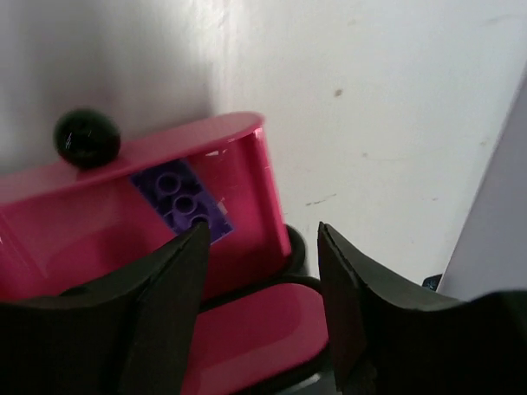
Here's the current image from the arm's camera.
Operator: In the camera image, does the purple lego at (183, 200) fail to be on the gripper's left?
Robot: no
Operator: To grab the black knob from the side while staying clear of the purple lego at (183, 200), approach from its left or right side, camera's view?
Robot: left
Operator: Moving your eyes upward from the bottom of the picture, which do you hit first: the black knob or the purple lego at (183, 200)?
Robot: the purple lego
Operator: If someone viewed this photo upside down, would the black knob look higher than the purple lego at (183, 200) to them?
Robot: no
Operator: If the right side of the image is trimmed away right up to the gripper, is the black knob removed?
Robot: no
